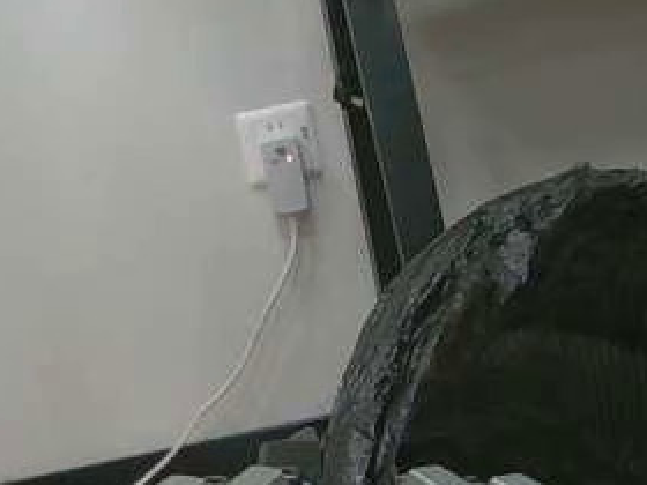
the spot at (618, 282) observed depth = 26.5 cm
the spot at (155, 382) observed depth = 106.5 cm
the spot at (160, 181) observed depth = 102.7 cm
